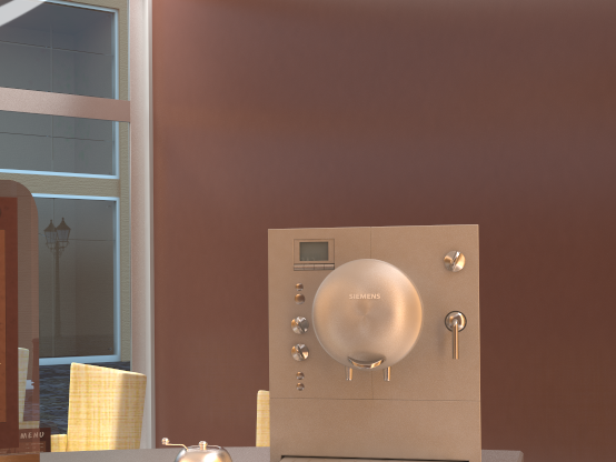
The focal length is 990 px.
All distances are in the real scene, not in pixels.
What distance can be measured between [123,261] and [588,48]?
3.97 meters

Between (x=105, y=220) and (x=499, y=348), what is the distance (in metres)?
3.48

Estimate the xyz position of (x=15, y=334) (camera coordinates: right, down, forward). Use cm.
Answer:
(-40, 14, 132)

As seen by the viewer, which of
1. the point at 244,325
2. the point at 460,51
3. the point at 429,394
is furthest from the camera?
the point at 244,325

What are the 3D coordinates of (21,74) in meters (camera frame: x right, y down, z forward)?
(-1.81, -0.99, 6.20)

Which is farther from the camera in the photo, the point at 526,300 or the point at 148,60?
the point at 148,60

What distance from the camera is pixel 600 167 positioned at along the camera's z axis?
10.5ft

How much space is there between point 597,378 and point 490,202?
0.87 m

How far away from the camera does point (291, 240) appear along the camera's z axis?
1.29m

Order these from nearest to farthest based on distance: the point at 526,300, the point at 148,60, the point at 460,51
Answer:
the point at 526,300, the point at 460,51, the point at 148,60

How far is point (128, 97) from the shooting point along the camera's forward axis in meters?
6.62

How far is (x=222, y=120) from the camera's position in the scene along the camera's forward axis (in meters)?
5.85

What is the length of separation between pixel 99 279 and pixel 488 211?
335cm

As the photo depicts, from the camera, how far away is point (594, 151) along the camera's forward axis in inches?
127

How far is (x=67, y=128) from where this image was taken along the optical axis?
6.36 metres

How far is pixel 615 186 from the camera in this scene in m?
3.13

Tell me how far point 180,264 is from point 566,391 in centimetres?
337

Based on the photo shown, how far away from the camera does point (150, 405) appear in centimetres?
649

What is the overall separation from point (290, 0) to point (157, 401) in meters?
2.80

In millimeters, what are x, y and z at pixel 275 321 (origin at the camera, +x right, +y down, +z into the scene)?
(-43, 119, 1286)

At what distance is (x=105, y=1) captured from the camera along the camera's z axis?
6.56m

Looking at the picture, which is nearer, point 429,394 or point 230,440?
point 429,394

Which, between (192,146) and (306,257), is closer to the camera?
(306,257)
